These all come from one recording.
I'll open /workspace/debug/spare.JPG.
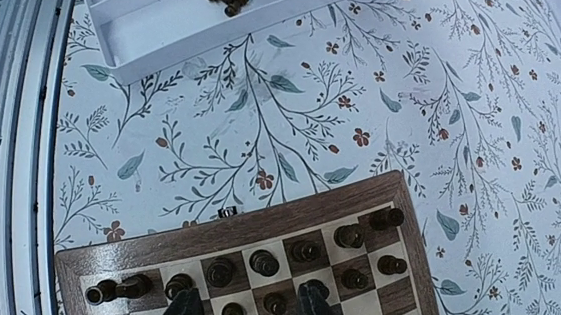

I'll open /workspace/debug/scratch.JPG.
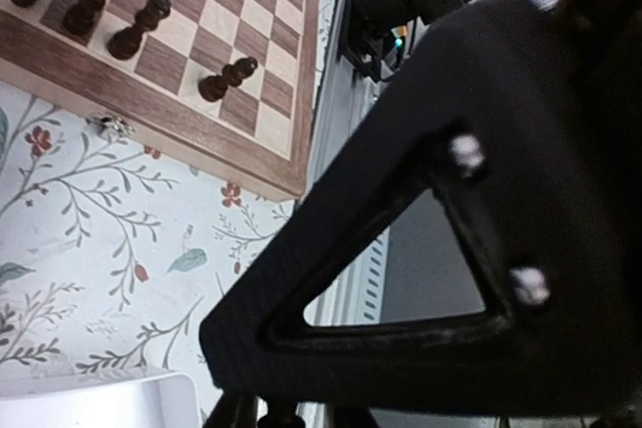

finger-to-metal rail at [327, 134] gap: 30 centimeters
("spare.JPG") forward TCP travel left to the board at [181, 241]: 12 centimeters
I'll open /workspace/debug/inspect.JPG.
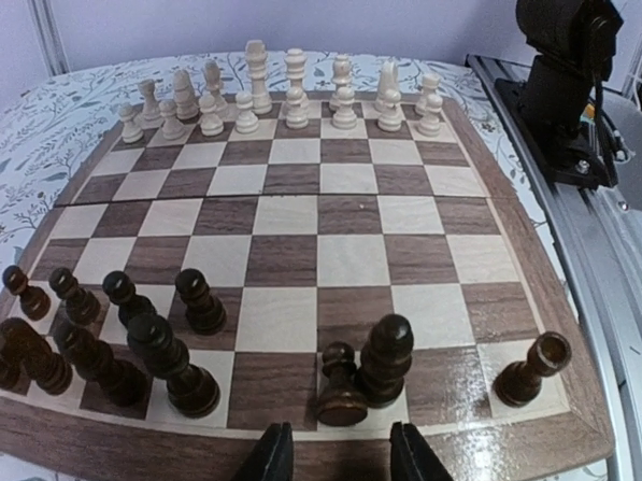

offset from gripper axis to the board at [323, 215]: 1 centimeter left; 3 centimeters up
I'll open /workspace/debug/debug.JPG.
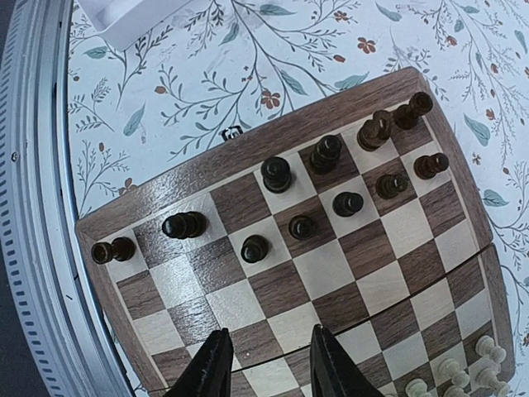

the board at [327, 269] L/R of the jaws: right
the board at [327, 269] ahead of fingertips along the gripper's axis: 7 centimeters
